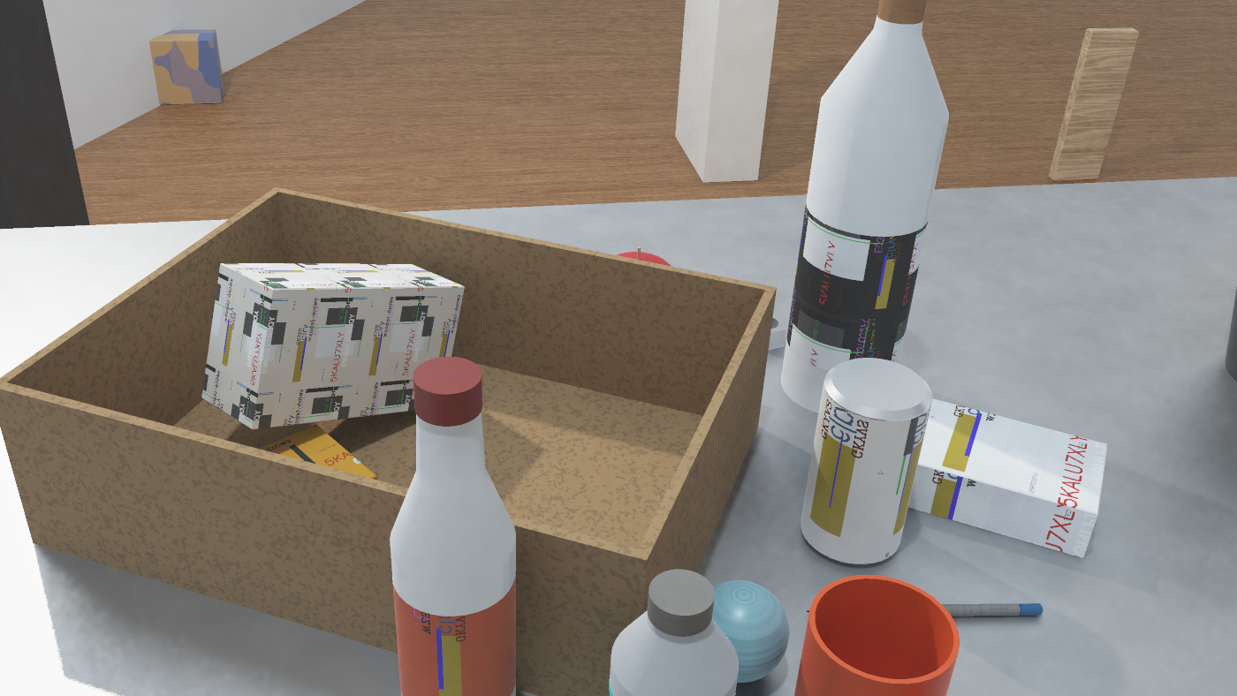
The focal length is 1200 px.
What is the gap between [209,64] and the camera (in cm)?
374.4

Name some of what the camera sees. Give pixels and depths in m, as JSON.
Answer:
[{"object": "box", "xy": [1009, 477], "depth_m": 0.798}, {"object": "ball", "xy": [752, 626], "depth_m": 0.655}]

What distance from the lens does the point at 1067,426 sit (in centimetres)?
92.0

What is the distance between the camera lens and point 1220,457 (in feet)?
2.935

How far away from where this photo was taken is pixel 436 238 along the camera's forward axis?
902mm

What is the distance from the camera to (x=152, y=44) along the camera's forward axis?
3678 millimetres

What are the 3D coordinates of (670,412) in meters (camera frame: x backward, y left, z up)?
(-0.906, -0.039, -0.048)

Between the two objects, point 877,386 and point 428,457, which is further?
point 877,386

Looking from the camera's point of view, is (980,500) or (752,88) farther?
(752,88)

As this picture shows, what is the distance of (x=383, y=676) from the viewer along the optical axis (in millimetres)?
678

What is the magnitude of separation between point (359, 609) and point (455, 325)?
9.92 inches

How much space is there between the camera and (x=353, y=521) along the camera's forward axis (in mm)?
649

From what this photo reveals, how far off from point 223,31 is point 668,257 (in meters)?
3.336

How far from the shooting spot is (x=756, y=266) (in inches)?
43.98

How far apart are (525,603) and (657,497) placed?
20.0 centimetres

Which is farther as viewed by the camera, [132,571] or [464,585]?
[132,571]

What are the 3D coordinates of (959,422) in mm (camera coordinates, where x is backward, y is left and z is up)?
(-849, -241, -53)

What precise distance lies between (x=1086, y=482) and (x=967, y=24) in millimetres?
4518
